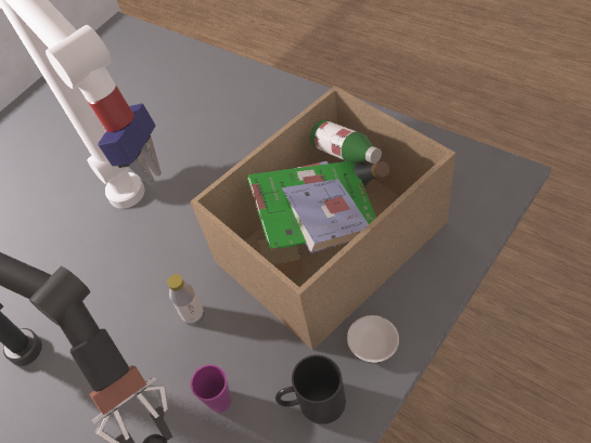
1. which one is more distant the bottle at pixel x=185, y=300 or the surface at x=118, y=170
The surface at x=118, y=170 is more distant.
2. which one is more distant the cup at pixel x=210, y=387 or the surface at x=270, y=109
The surface at x=270, y=109 is more distant.
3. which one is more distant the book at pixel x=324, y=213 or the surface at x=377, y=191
The surface at x=377, y=191 is more distant.
